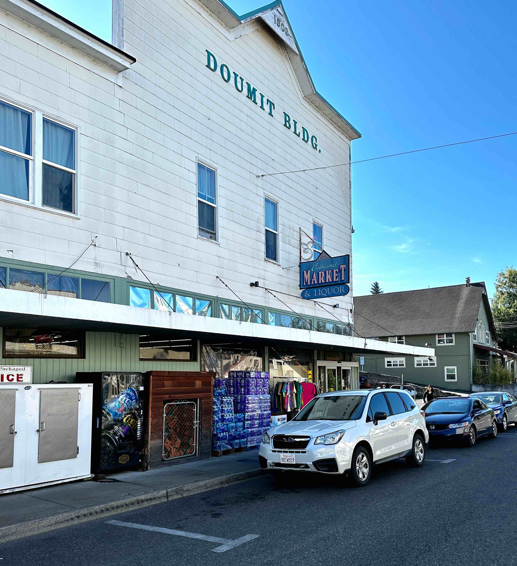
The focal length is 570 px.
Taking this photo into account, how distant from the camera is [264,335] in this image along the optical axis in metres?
13.0

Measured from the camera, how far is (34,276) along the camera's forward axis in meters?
10.1

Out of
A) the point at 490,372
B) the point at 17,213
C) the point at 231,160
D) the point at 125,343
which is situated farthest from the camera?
the point at 490,372

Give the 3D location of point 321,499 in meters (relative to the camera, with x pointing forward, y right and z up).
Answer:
(8.79, 0.96, -3.32)

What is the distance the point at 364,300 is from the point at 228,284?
4353cm

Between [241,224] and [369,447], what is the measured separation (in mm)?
7793

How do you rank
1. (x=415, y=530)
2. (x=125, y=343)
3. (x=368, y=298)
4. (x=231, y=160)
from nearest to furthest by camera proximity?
(x=415, y=530) → (x=125, y=343) → (x=231, y=160) → (x=368, y=298)

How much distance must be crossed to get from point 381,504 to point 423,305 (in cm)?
4514

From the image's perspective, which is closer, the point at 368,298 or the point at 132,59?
the point at 132,59

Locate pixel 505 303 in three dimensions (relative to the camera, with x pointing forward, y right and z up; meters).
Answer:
(67.07, 28.81, -2.36)

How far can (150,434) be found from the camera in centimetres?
1131

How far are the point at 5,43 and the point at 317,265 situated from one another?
1045 centimetres

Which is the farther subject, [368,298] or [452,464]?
[368,298]

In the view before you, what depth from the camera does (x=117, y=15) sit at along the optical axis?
41.4ft

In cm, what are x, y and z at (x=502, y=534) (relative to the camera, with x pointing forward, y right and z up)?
(658, 279, -288)

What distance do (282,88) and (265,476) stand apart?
12.8m

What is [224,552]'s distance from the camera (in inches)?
241

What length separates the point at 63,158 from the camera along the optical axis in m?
11.1

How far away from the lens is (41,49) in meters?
10.8

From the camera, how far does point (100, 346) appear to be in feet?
37.6

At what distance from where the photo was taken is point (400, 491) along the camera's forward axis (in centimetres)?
921

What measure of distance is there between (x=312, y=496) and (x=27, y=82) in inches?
346

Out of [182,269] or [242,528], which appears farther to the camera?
[182,269]
